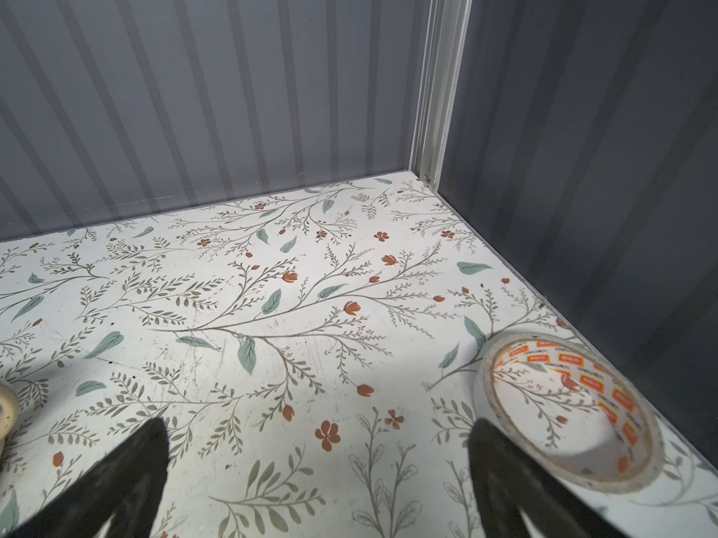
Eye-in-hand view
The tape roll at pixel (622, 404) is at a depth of 20.6 centimeters.
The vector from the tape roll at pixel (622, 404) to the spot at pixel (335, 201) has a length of 31.8 centimeters.
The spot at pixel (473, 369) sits 24.1 centimeters from the camera.
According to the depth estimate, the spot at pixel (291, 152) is 42.7 centimeters from the camera.
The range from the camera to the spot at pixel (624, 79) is 25.4 centimeters.
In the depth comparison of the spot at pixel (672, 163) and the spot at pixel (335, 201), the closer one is the spot at pixel (672, 163).
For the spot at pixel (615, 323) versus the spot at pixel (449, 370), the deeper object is the spot at pixel (615, 323).
